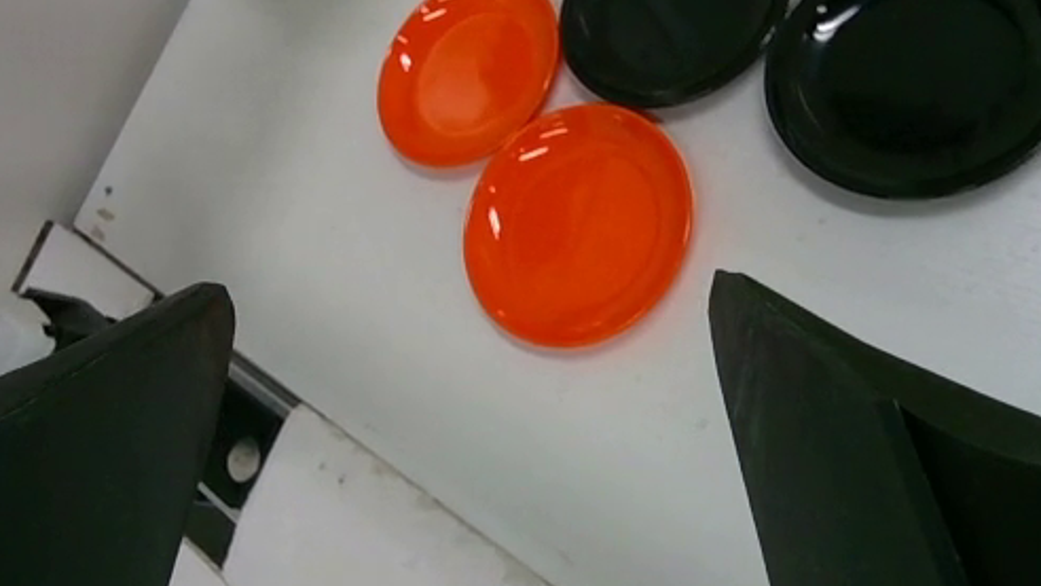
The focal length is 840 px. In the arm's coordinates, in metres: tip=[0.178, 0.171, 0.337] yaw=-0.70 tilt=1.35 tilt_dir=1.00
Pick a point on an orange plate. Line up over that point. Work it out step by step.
Orange plate: at (582, 208)
Going straight down, the gripper lands at: (836, 469)
Gap right in the picture ≈ -0.118 m
Gap up in the picture ≈ 0.159 m
Picture right, in the arm's axes = (cos(yaw), sin(yaw)) = (cos(-0.70), sin(-0.70)) = (0.765, -0.644)
Picture up, in the arm's axes = (-sin(yaw), cos(yaw)) = (0.644, 0.765)
Move = gap right × picture right + gap up × picture up = -0.118 × (0.765, -0.644) + 0.159 × (0.644, 0.765) = (0.012, 0.198) m
New position = tip + move = (0.178, 0.171) + (0.012, 0.198) = (0.190, 0.369) m
Length of the move = √(0.012² + 0.198²) = 0.198 m
Lined up to begin with (within 0.02 m)? 0.198 ≥ 0.02, so no
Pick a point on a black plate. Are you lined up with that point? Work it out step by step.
Black plate: at (929, 60)
Going straight down, the gripper lands at: (836, 469)
Gap right in the picture ≈ 0.083 m
Gap up in the picture ≈ 0.194 m
Picture right, in the arm's axes = (cos(yaw), sin(yaw)) = (cos(-0.70), sin(-0.70)) = (0.765, -0.644)
Picture up, in the arm's axes = (-sin(yaw), cos(yaw)) = (0.644, 0.765)
Move = gap right × picture right + gap up × picture up = 0.083 × (0.765, -0.644) + 0.194 × (0.644, 0.765) = (0.188, 0.095) m
New position = tip + move = (0.178, 0.171) + (0.188, 0.095) = (0.366, 0.266) m
Length of the move = √(0.188² + 0.095²) = 0.211 m
Lined up (within 0.02 m)? 0.211 ≥ 0.02, so no
